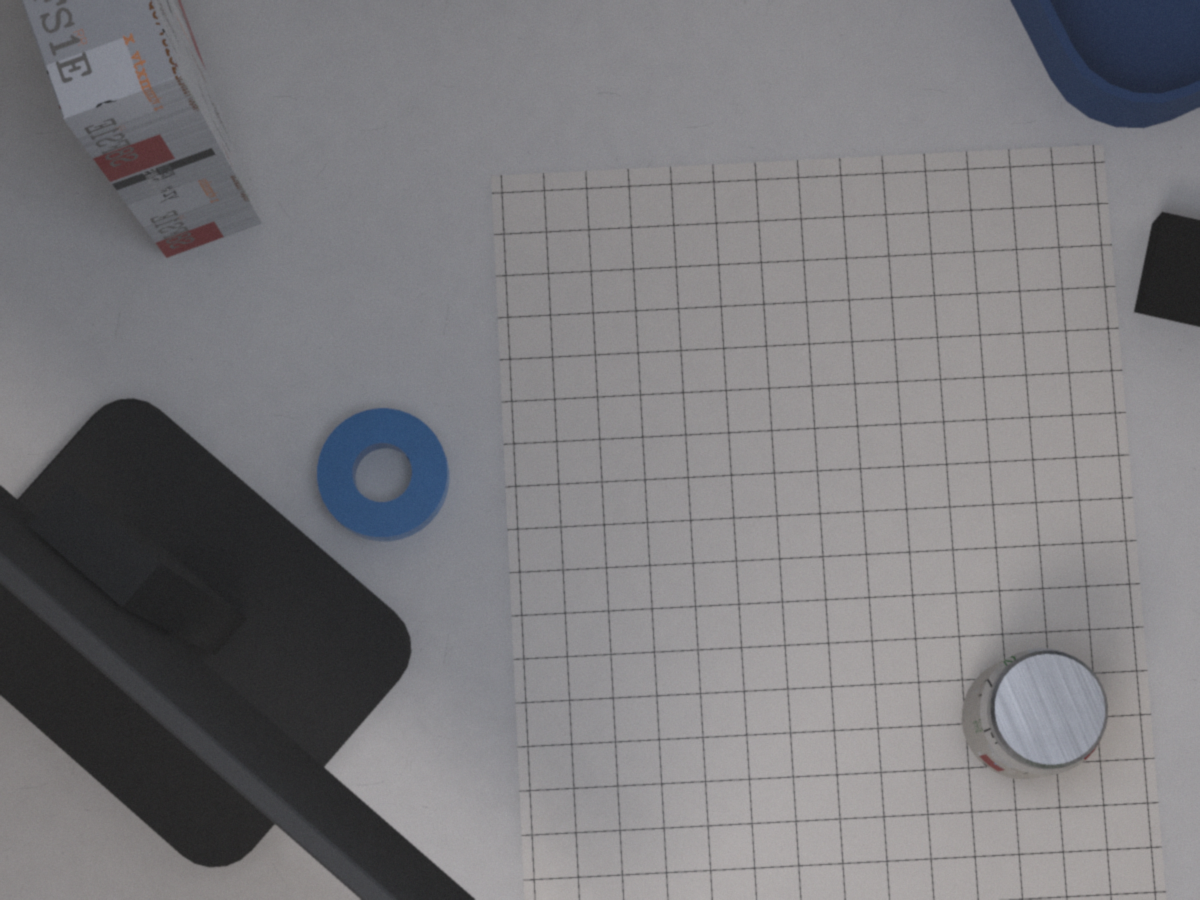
The spot at 81,667 is at a depth of 1.39 meters.
Between the spot at 383,70 and the spot at 158,62, the one lying at greater depth is the spot at 383,70.
The spot at 167,225 sits 1.38 meters from the camera.
The jar at 1035,714 has a depth from the camera of 1.30 meters.
